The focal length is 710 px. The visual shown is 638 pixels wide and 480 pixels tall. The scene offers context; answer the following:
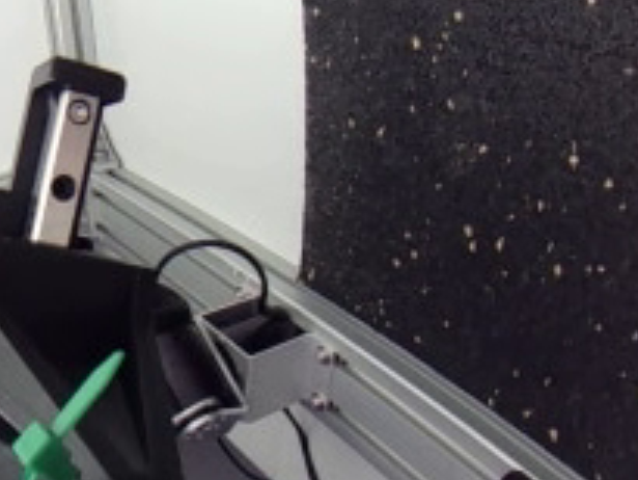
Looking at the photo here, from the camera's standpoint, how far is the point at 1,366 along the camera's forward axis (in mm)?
125

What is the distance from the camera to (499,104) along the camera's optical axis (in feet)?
1.193

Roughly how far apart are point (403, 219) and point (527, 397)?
5.12 inches

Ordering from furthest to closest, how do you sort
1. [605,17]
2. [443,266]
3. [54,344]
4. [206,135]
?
[206,135], [443,266], [605,17], [54,344]

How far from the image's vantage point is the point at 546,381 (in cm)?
37.9

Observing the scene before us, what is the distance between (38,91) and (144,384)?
8.2cm

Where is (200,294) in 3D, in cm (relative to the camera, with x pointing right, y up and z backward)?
(-10.5, -4.8, -62.0)

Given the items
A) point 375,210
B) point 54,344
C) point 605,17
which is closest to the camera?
point 54,344

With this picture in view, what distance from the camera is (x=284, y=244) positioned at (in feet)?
1.850

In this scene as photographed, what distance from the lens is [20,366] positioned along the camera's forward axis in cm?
12.1

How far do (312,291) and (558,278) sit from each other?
0.214 m

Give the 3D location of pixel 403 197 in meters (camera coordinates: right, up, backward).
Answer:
(0.053, 0.026, -0.436)

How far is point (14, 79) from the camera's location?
717mm

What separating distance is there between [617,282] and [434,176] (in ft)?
0.417

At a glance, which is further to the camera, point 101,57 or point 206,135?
point 101,57

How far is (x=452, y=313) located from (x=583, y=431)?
0.108 m

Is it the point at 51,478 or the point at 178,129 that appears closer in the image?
the point at 51,478

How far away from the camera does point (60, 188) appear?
170mm

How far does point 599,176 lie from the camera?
0.328 metres

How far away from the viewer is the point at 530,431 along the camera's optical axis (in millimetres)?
394

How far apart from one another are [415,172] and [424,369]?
0.401 feet

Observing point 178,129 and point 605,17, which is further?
point 178,129

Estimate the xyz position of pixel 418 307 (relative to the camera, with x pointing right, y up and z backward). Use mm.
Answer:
(65, -40, -449)
